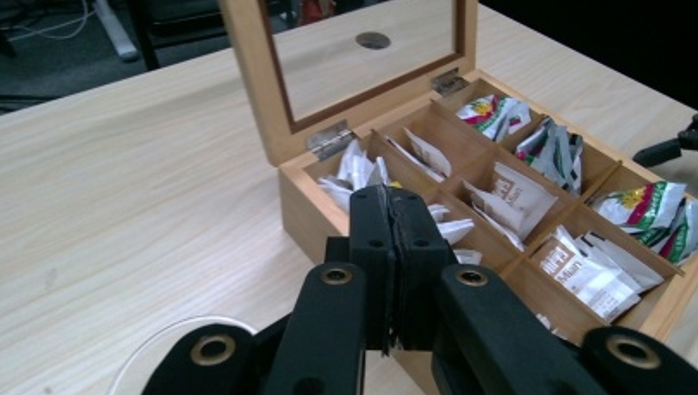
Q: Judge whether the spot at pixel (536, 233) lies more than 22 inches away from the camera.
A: no
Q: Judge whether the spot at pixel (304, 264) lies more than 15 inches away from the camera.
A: no
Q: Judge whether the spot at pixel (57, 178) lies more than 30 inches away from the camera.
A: no
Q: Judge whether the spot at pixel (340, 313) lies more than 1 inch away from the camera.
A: yes
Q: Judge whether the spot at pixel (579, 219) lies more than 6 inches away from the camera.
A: yes
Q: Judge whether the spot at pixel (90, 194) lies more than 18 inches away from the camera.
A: no
